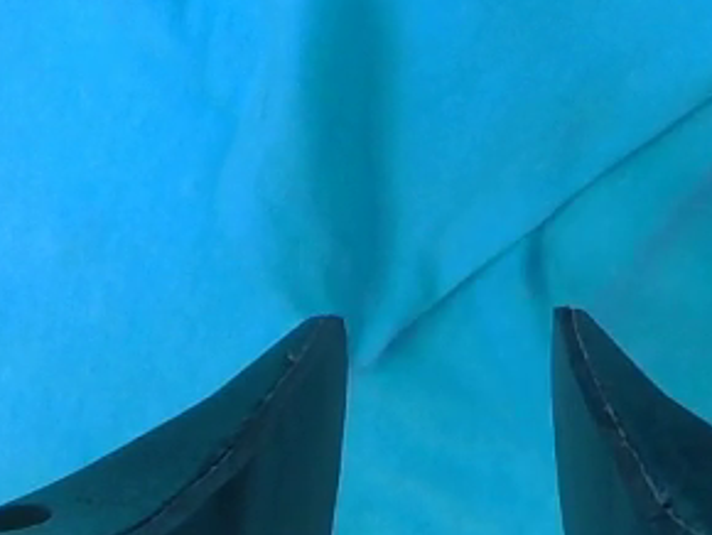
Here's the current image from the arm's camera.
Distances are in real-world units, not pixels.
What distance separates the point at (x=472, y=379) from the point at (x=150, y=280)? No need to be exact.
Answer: 8 centimetres
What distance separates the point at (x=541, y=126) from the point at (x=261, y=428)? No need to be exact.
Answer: 12 centimetres
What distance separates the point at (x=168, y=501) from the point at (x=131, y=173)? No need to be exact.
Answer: 17 centimetres
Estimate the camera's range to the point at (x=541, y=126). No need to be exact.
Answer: 20 centimetres
